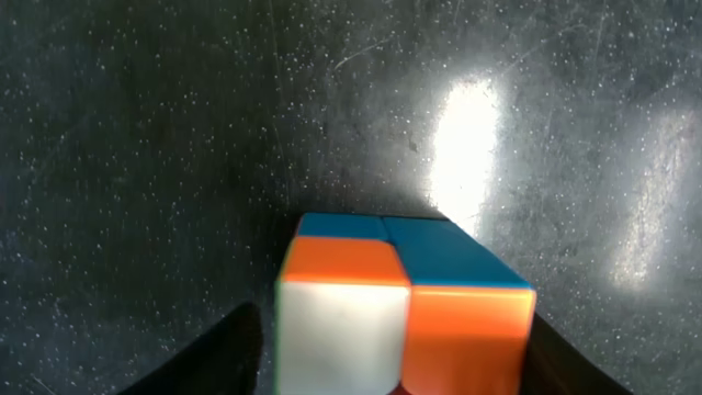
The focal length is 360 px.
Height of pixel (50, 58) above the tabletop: 0.00 metres
